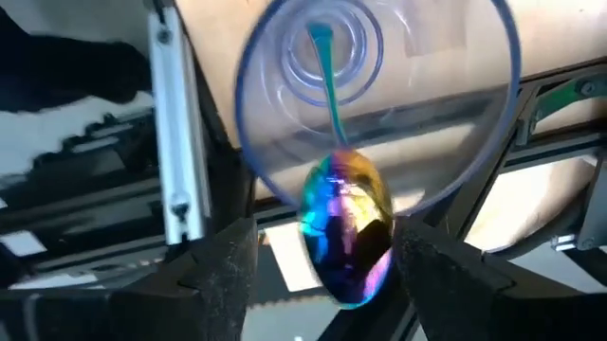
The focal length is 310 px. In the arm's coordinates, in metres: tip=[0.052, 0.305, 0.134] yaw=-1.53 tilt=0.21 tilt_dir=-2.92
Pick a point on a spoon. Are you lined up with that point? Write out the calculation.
Spoon: pixel (346, 227)
Going straight down, the gripper lands at: (331, 224)
Offset right in the picture ~ 0.003 m
Offset up in the picture ~ 0.006 m
Picture right, in the arm's axes = (cos(yaw), sin(yaw)) = (cos(-1.53), sin(-1.53)) = (0.041, -0.999)
Picture up, in the arm's axes = (-sin(yaw), cos(yaw)) = (0.999, 0.041)
Move = offset right * picture right + offset up * picture up = 0.003 * (0.041, -0.999) + 0.006 * (0.999, 0.041) = (0.006, -0.003) m
Target = tip + move = (0.052, 0.305) + (0.006, -0.003) = (0.058, 0.302) m
Distance to move = sqrt(0.006**2 + (-0.003)**2) = 0.007 m
Lined up (within 0.02 m)? 0.007 < 0.02, so yes
